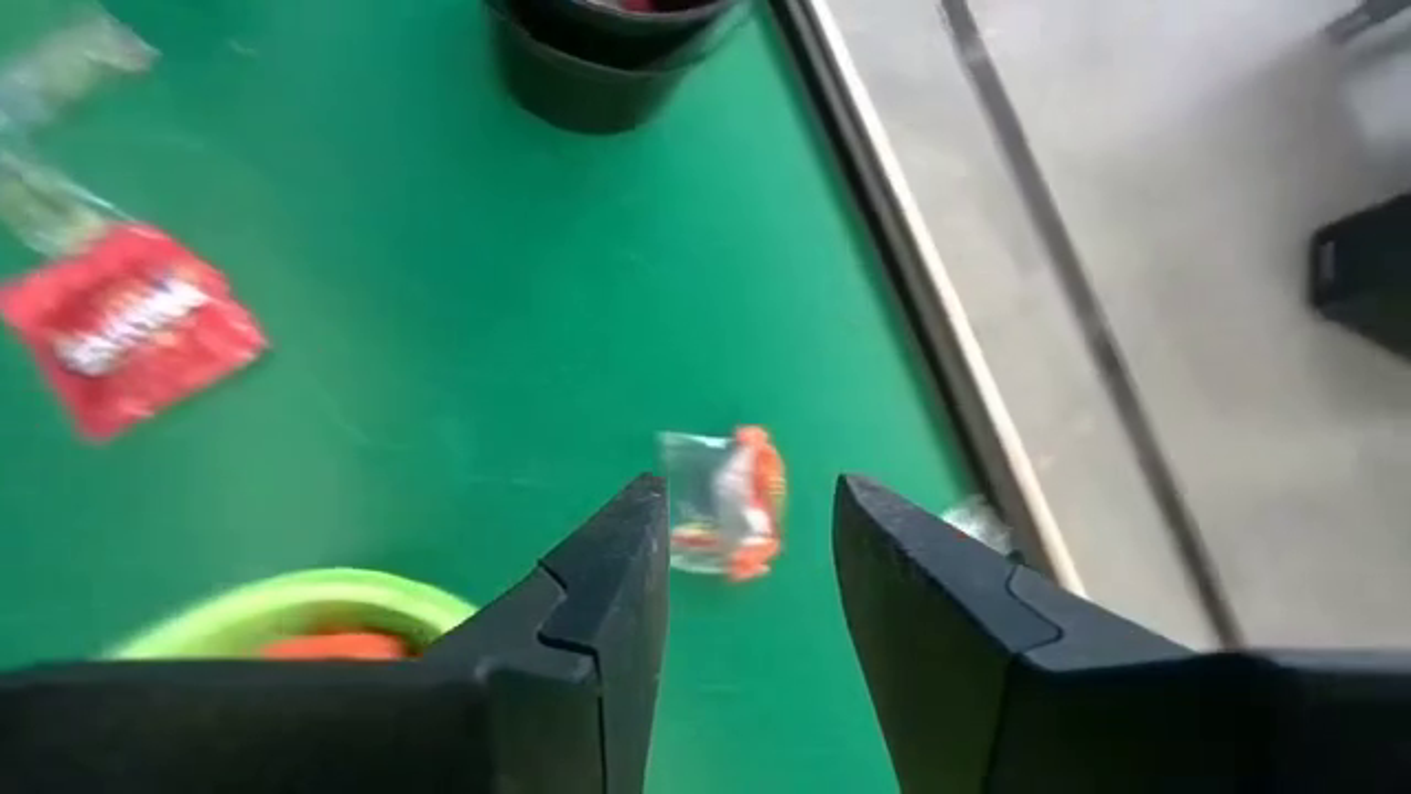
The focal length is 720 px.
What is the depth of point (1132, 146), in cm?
177.6
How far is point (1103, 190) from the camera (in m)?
1.706
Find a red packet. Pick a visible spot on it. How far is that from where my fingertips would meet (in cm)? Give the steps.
Where the fingertips would meet: pixel (771, 515), depth ≈ 10.9 cm
Red packet: pixel (135, 327), depth ≈ 31.0 cm
Forward = object depth - fingertip depth = 31.0 - 10.9 = 20.1 cm
Right of the fingertips ≈ -25.8 cm
Down from the fingertips ≈ -4.7 cm
Total distance = √(forward² + right² + down²) = √(20.1² + (-25.8)² + (-4.7)²) = 33.0 cm
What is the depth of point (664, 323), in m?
0.397
